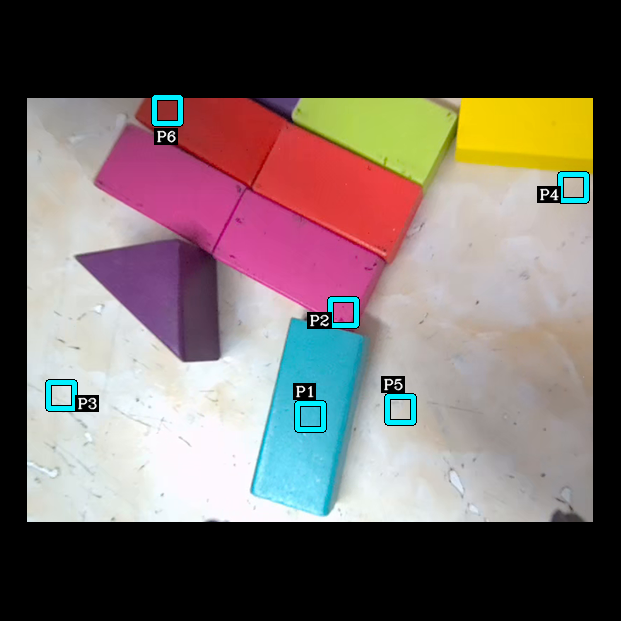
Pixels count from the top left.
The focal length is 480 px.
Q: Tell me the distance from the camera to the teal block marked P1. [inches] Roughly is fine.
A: 7 inches.
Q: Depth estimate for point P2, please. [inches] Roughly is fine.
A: 7 inches.
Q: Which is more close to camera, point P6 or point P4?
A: Point P4.
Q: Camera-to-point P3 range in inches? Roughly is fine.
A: 9 inches.
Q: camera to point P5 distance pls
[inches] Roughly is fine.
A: 7 inches.
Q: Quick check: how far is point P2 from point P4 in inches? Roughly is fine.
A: 4 inches.
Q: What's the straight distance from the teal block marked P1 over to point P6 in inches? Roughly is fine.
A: 5 inches.
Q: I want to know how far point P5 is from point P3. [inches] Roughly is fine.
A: 6 inches.
